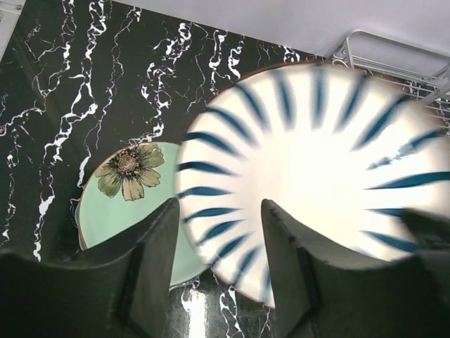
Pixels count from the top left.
<question>Would the flower turn out narrow enough for fingers spreading to 50 mm? Write 1 for yes and 0 for no.</question>
<answer>0</answer>
<question>Across the image, toward the flower, which way does the striped plate at <325, 141> need to go? Left or right?</question>
<answer>left</answer>
<question>Against the flower, is the striped plate at <325, 141> nearer to or farther from the camera? Reply closer or farther.</question>
<answer>closer</answer>
